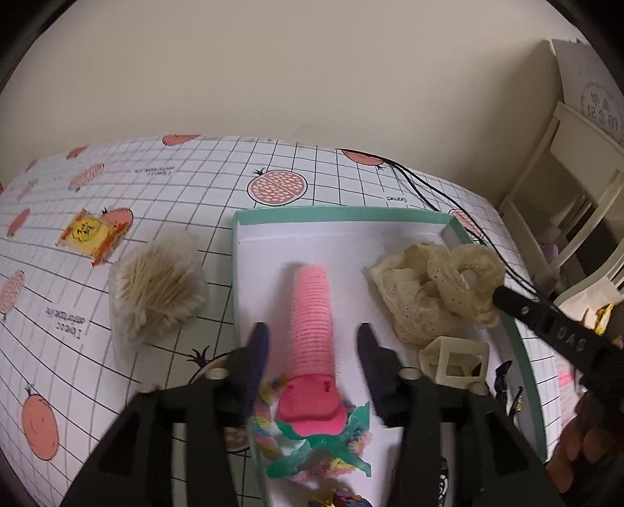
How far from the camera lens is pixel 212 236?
0.645 ft

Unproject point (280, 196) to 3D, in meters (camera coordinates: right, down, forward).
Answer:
(-0.031, -0.075, 0.241)

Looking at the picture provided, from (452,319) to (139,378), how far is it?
0.730ft

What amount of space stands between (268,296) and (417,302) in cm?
10.6

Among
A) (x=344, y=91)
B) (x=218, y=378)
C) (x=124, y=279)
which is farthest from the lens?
(x=344, y=91)

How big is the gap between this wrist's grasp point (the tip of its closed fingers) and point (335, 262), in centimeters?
8.0

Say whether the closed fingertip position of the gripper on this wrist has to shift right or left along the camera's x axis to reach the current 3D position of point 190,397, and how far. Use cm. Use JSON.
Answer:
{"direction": "left", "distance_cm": 4.1}

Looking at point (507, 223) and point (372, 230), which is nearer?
point (372, 230)

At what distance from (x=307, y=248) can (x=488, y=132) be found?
0.41m

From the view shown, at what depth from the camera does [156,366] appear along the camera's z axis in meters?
0.13

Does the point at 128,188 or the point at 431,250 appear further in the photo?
the point at 128,188

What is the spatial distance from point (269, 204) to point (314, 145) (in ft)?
0.50

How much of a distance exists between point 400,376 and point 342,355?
80mm

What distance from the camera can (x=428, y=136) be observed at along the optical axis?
0.33 meters

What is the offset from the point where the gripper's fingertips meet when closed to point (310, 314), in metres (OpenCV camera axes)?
(0.000, -0.009, -0.002)

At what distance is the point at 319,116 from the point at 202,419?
39.9cm

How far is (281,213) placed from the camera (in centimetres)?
18.8

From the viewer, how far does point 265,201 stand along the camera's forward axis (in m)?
0.23

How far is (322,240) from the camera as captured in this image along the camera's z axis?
20.8cm

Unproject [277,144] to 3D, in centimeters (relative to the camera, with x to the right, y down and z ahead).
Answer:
(-4.9, -17.8, 31.0)

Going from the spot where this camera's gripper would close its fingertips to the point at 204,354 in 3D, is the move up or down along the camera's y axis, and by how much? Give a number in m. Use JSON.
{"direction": "down", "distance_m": 0.022}

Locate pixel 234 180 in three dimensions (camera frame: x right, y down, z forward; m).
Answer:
(-0.086, -0.099, 0.248)

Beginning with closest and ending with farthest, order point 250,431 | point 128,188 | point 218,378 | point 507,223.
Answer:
point 218,378 < point 250,431 < point 128,188 < point 507,223

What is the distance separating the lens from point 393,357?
0.286 feet

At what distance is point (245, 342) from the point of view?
0.15m

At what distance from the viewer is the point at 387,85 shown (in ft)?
0.91
